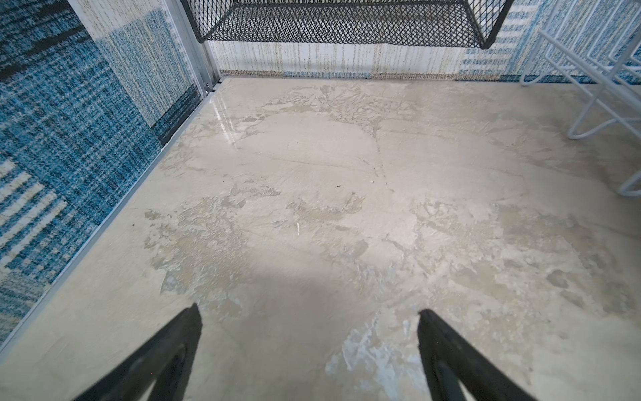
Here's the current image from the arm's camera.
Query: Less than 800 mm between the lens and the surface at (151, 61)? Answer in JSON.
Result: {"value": true}
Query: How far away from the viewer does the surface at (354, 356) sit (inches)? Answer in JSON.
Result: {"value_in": 5.6}
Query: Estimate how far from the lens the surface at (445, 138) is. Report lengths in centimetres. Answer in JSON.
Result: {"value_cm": 26.0}
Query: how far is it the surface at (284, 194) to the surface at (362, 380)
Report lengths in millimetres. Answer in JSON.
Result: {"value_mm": 149}
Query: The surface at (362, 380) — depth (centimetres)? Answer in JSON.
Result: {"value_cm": 13.4}
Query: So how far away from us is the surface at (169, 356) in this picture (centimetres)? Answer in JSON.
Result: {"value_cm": 7.0}
